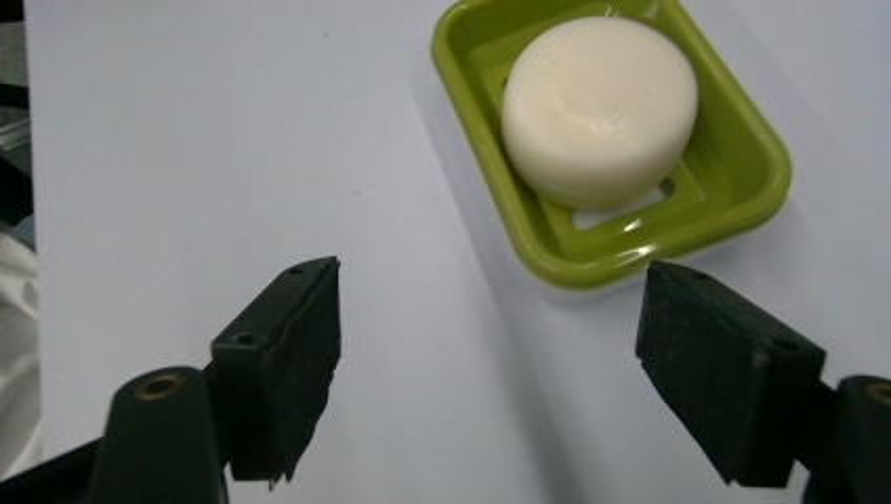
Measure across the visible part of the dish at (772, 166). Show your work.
Actual size ≈ 9.2 cm
Opposite edges: (479, 169), (724, 63)
Size in pixels = √((724 - 479)² + (169 - 63)²) = 267 px
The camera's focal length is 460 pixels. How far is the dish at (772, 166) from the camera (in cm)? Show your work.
Depth = focal length × actual size / size in pixels = 460 × 9.2 / 267 = 15.9 cm
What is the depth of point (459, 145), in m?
0.20
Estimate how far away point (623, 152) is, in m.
0.14
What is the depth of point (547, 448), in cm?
16.0
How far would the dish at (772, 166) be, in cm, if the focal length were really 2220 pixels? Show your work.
Depth = focal length × actual size / size in pixels = 2220 × 9.2 / 267 = 76.5 cm
